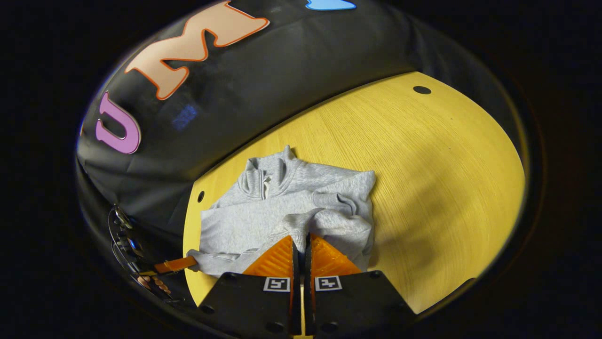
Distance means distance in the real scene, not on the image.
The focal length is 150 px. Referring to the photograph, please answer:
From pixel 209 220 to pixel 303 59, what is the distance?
0.57m

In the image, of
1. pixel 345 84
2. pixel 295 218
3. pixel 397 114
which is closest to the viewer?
pixel 295 218

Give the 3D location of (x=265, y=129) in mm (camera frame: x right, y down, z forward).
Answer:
(-120, -163, 471)

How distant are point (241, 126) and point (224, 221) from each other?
1.026 ft

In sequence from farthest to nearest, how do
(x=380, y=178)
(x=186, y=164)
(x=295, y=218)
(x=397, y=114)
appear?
(x=186, y=164), (x=397, y=114), (x=380, y=178), (x=295, y=218)

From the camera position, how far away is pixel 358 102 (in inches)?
14.77

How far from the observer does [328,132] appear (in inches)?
14.53

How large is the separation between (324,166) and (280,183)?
0.10m

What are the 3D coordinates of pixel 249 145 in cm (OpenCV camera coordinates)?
(-19.3, -11.4, 52.2)

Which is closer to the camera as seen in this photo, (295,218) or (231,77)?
(295,218)

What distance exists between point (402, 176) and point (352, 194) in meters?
0.10

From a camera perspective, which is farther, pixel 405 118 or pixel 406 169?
pixel 405 118

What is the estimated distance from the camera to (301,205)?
265 millimetres

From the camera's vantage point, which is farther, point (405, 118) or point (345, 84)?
point (345, 84)

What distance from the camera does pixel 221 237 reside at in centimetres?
32.5

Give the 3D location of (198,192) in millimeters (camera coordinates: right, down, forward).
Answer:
(-463, 100, 559)

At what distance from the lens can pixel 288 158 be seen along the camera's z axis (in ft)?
1.16

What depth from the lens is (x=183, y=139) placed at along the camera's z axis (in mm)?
359

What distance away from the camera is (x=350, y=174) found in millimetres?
260

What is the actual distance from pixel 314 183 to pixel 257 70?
0.34 meters

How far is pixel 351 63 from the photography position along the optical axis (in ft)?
0.98

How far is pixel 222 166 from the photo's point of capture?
54.6 centimetres

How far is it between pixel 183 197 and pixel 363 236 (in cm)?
75.3
